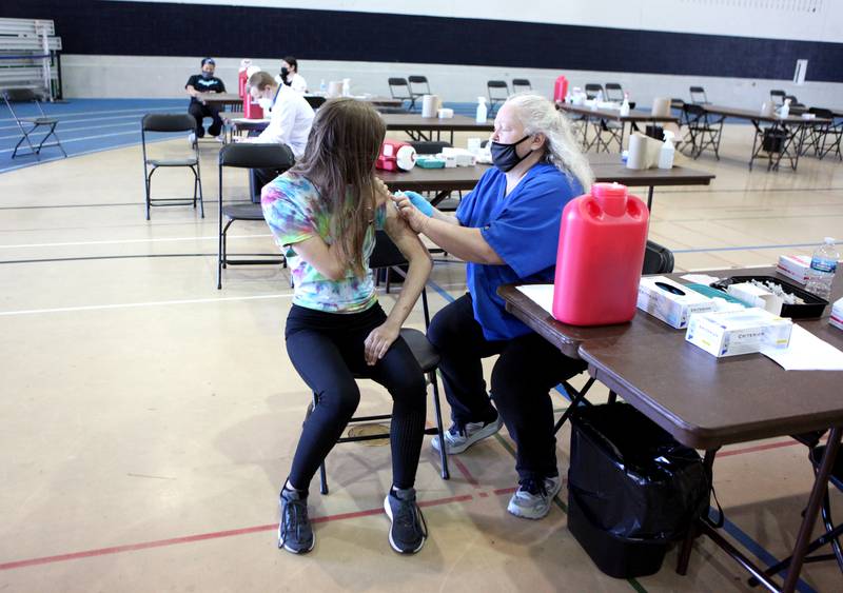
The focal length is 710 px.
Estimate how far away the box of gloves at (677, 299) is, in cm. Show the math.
Opposite edges: (641, 278), (710, 311)
Physical span ≈ 22.3 cm
Span in pixels = sqrt((710 - 641)^2 + (311 - 278)^2) = 76 px
Depth = focal length * physical span / span in pixels = 710 * 22.3 / 76 = 208.3 cm
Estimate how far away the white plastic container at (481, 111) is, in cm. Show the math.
Opposite edges: (482, 96), (481, 123)
Physical span ≈ 29.8 cm
Span in pixels = sqrt((482 - 481)^2 + (123 - 96)^2) = 27 px
Depth = focal length * physical span / span in pixels = 710 * 29.8 / 27 = 783.6 cm
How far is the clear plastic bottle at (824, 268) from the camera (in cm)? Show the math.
Opposite edges: (830, 237), (816, 294)
Physical span ≈ 19.9 cm
Span in pixels = sqrt((830 - 816)^2 + (294 - 237)^2) = 59 px
Depth = focal length * physical span / span in pixels = 710 * 19.9 / 59 = 239.5 cm
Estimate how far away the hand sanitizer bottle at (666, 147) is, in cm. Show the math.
Opposite edges: (669, 130), (664, 169)
Physical span ≈ 29.2 cm
Span in pixels = sqrt((669 - 664)^2 + (169 - 130)^2) = 39 px
Depth = focal length * physical span / span in pixels = 710 * 29.2 / 39 = 531.6 cm
